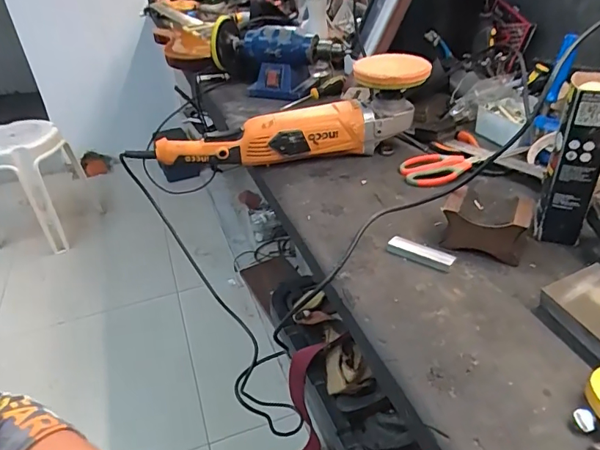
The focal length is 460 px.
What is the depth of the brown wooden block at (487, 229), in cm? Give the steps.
Opposite edges: (441, 208), (527, 230)
Physical size across the view ≈ 10.9 cm
Size in pixels = √((527 − 441)² + (230 − 208)²) = 89 px
Depth = focal length × physical size ÷ size in pixels = 460 × 10.9 ÷ 89 = 56.3 cm
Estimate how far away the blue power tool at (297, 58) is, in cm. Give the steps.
Opposite edges: (239, 51), (349, 51)
Physical size across the view ≈ 25.4 cm
Size in pixels = 349 − 239 = 110 px
Depth = focal length × physical size ÷ size in pixels = 460 × 25.4 ÷ 110 = 106.2 cm
